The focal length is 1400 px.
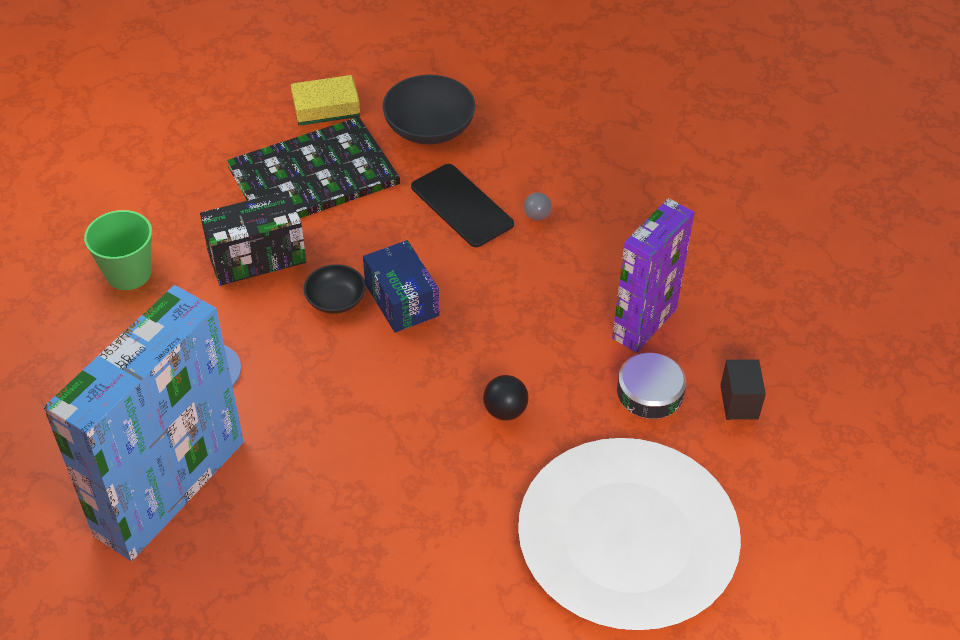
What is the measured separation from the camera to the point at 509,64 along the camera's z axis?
220.4cm

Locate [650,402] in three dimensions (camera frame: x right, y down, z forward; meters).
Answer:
(0.212, 0.102, 1.743)

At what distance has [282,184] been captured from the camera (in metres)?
2.009

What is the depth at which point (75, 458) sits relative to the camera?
1.502 meters

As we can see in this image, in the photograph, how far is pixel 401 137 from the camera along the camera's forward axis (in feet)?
6.871

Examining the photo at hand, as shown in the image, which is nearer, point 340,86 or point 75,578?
point 75,578

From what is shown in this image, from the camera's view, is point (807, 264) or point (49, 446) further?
point (807, 264)

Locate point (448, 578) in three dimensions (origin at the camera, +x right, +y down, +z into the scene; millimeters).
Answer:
(-36, 298, 1621)

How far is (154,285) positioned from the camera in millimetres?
1902

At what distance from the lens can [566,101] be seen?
2.150 metres

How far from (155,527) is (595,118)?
0.917 metres

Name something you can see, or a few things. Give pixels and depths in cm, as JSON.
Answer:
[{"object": "sponge", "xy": [325, 100], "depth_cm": 209.5}]

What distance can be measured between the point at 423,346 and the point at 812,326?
0.518 metres

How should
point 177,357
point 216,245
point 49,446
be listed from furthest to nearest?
point 216,245, point 49,446, point 177,357

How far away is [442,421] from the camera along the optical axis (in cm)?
176.3

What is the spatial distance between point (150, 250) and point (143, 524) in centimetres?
42.1

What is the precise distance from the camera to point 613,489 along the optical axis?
1.696m

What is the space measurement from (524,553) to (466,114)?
754 mm
